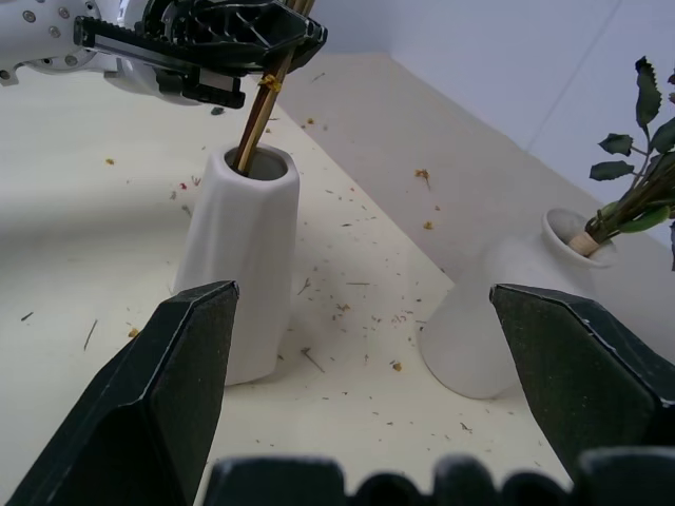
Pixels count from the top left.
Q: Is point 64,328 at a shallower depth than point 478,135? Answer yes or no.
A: Yes.
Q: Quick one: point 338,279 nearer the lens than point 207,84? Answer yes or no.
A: No.
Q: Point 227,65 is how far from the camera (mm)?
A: 188
